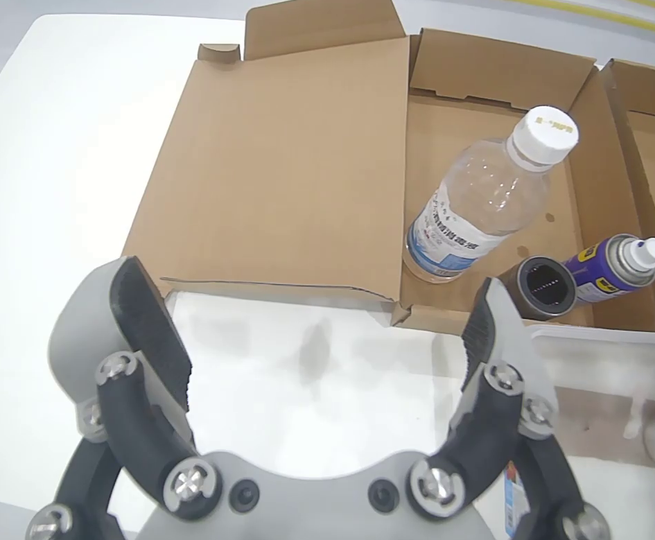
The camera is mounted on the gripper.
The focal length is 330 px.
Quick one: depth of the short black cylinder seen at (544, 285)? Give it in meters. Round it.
0.28
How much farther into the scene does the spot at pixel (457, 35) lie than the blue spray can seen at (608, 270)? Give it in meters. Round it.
0.10
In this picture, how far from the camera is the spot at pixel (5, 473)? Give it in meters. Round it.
0.26
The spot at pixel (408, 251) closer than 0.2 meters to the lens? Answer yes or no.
No
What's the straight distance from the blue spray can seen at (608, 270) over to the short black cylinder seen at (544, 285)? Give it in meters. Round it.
0.05
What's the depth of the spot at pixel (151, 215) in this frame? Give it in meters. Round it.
0.33
